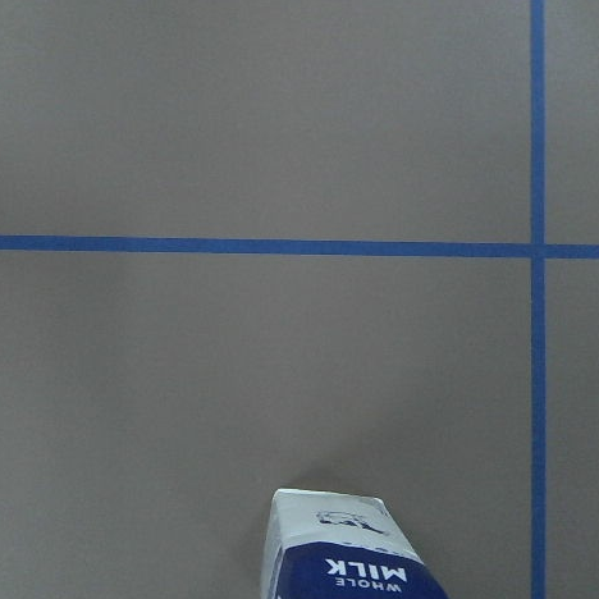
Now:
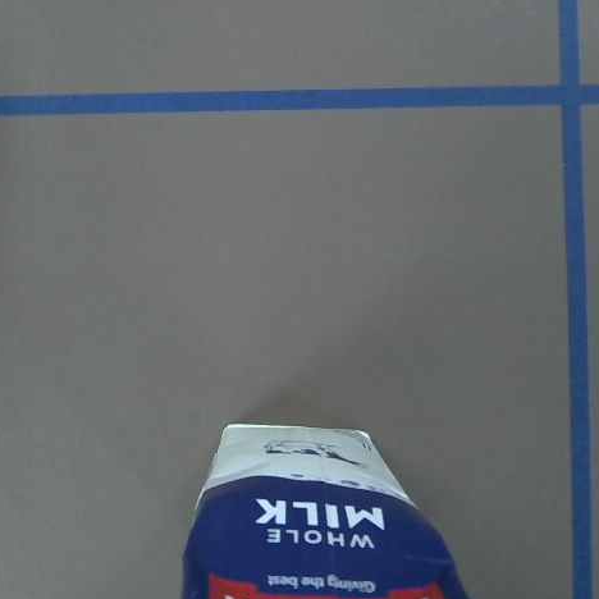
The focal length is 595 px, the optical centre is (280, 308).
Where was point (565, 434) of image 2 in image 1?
[527, 502]
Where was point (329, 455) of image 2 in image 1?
[363, 525]
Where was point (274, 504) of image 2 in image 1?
[337, 562]
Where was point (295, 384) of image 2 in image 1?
[329, 459]
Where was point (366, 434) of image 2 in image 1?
[381, 500]
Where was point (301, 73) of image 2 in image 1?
[341, 229]
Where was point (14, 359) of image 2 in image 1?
[121, 434]
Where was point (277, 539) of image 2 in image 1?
[342, 583]
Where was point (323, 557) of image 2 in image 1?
[371, 596]
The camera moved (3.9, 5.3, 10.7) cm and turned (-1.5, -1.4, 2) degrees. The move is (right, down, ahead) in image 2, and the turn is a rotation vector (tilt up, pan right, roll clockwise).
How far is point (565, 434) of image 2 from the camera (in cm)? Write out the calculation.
In image 1: (527, 502)
Lens distortion: small
Without the rotation = (527, 502) rotated by (1.5, 1.4, -2) degrees = (549, 478)
Parallax in y = 478 - 434 = 44 px
Pixels from centre = 478 - 308 = 170 px
Depth = (focal length * move down - pixels from centre * move ahead) / parallax = (595 * 5.3 - 170 * 10.7) / 44 = (3153.5 - 1819) / 44 = 1334.5 / 44 = 30.3 cm
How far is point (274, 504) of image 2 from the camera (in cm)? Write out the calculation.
In image 1: (337, 562)
Lens distortion: small
Without the rotation = (337, 562) rotated by (1.5, 1.4, -2) degrees = (360, 542)
Parallax in x = 360 - 274 = 86 px
Pixels from centre = 360 - 280 = 80 px
Depth = (focal length * move right - pixels from centre * move ahead) / parallax = (595 * 3.9 - 80 * 10.7) / 86 = (2320.5 - 856) / 86 = 1464.5 / 86 = 17.0 cm
